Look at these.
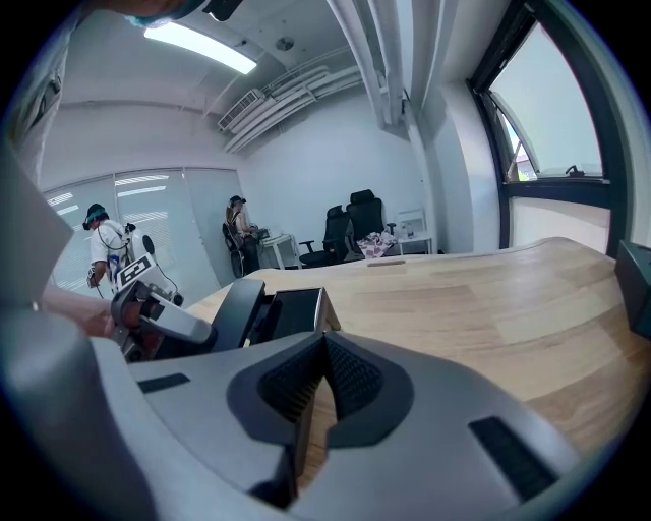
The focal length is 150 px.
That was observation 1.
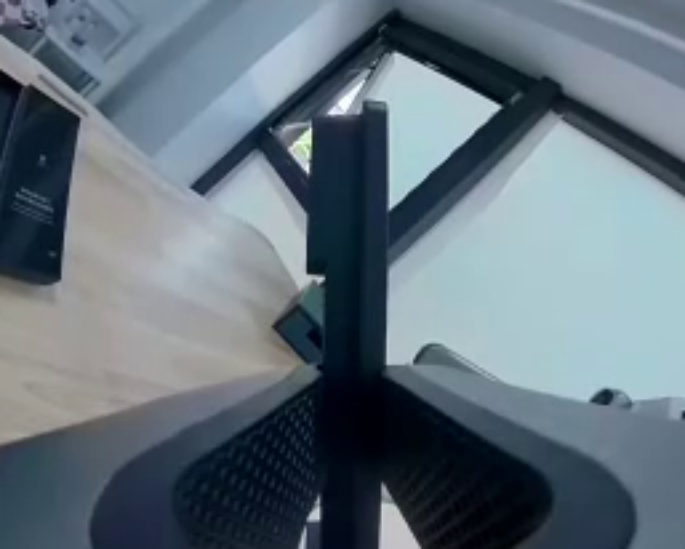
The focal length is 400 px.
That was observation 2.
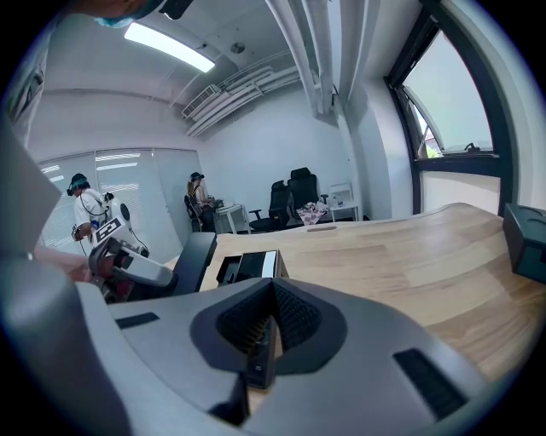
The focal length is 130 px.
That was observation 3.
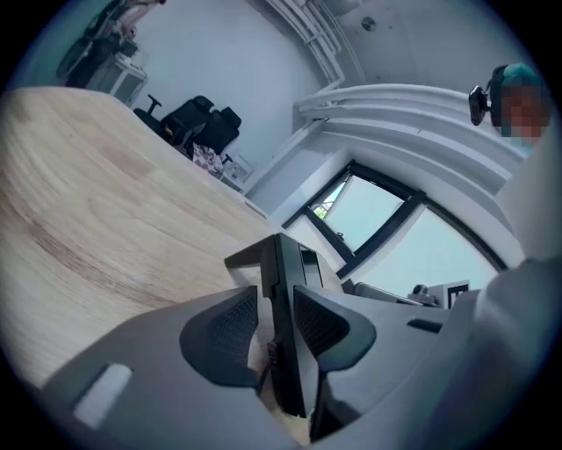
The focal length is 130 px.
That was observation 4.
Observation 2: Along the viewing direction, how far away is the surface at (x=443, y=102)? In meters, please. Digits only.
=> 1.56
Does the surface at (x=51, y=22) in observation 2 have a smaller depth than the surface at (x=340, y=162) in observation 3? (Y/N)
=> Y
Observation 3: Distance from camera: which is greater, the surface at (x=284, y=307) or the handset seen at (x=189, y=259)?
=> handset seen at (x=189, y=259)
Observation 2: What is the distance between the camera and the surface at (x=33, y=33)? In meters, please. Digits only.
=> 1.46
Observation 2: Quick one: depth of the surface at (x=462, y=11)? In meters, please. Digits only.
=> 1.26
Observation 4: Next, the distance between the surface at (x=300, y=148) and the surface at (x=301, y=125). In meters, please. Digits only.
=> 0.55
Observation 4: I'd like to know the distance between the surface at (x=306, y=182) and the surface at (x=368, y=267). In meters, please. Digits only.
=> 1.09
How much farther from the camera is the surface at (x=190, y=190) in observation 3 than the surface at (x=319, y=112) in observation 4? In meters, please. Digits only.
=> 0.62
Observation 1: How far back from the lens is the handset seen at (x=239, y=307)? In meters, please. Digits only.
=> 0.18
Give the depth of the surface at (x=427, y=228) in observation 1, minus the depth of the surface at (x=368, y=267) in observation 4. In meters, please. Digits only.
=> 0.75
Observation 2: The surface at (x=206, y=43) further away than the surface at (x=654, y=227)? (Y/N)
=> Y
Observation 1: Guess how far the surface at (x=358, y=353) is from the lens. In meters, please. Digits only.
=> 0.08
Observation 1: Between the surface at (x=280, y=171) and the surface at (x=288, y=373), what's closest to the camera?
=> surface at (x=288, y=373)
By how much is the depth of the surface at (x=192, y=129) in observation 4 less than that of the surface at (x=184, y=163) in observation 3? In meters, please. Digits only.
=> 1.21
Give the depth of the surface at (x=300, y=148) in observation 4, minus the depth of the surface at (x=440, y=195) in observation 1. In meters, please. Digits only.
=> 0.47
